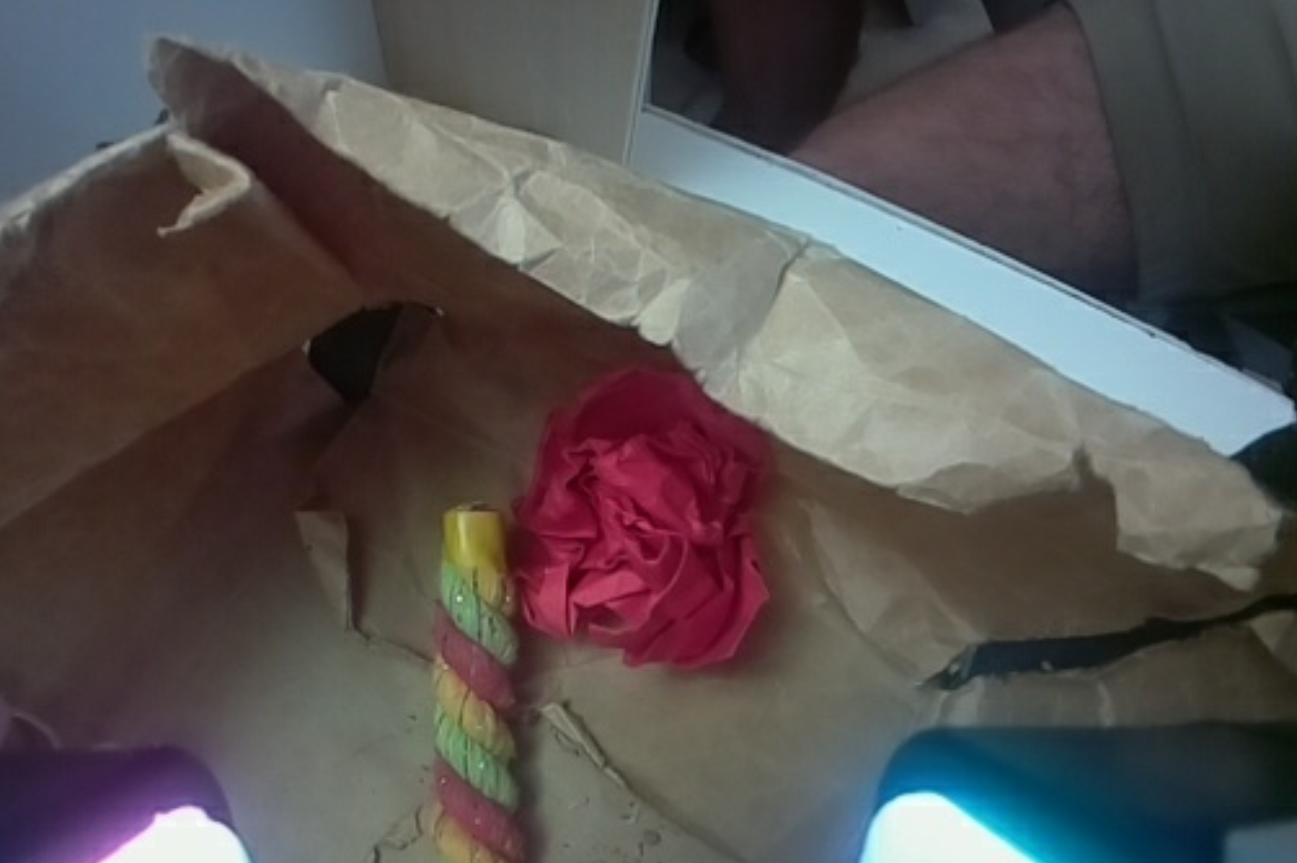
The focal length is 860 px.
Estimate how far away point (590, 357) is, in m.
0.193
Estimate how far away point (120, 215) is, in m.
0.097
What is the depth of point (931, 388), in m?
0.099
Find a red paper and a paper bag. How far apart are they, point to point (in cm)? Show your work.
Red paper: at (644, 525), depth ≈ 17.2 cm
Paper bag: at (825, 365), depth ≈ 10.4 cm
Difference in the image plane ≈ 2.5 cm
Depth difference = 17.2 - 10.4 = 6.8 cm
Distance = √(difference in the image plane² + depth difference²) = √(2.5² + 6.8²) = 7.2 cm
